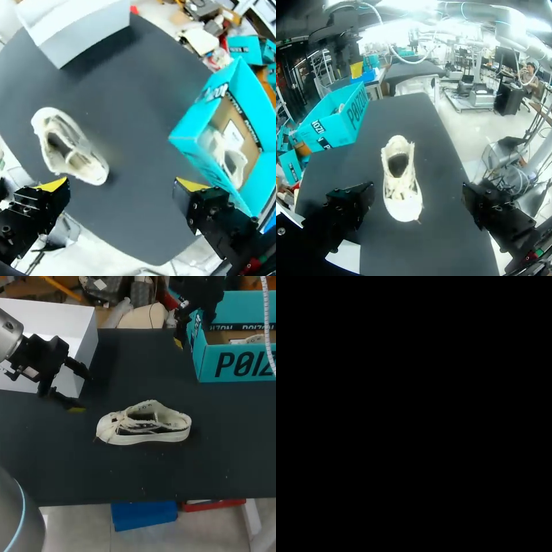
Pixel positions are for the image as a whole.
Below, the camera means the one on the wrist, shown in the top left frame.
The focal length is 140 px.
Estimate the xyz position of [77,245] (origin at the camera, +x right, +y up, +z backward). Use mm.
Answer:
(-595, -1153, -1060)

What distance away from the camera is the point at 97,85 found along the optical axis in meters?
0.37

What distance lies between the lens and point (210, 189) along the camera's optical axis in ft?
0.26

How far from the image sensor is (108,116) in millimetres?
377

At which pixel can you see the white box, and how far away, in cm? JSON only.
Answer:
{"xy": [77, 15], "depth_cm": 22.5}

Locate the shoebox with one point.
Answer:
[210, 116]

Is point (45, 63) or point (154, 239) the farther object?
point (154, 239)

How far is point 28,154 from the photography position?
349 millimetres

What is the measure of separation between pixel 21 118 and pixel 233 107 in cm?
73.0

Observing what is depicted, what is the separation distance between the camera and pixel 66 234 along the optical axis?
779 millimetres

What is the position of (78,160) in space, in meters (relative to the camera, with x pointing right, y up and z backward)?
(-0.153, -0.061, -0.343)

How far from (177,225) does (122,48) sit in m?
0.61

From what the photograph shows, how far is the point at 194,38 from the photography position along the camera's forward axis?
1013 mm

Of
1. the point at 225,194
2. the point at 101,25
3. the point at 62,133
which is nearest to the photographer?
the point at 225,194

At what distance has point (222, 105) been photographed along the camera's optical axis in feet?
1.35

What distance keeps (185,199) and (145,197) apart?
328 mm

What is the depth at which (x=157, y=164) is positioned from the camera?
393 millimetres

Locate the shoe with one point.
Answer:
(70, 149)

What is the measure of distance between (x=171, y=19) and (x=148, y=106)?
1525mm

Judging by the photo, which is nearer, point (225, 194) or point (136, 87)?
point (225, 194)
